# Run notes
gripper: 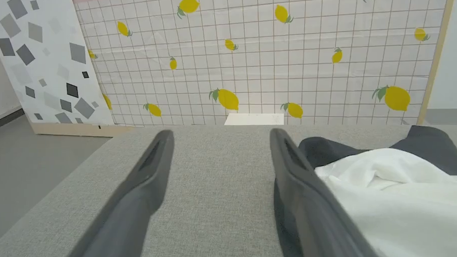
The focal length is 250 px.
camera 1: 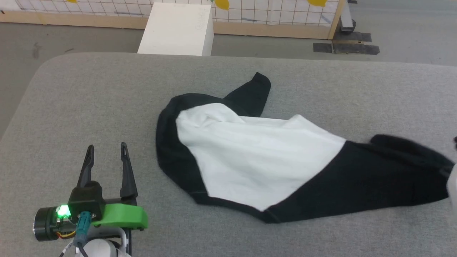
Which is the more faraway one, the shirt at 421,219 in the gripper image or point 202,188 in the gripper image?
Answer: point 202,188 in the gripper image
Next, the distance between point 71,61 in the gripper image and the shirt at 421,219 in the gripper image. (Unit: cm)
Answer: 127.6cm
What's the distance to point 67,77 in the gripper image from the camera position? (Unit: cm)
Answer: 111.2cm
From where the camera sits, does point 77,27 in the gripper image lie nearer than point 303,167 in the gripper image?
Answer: no
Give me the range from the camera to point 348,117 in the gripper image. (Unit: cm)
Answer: 95.9cm
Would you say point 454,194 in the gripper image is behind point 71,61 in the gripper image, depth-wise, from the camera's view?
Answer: no
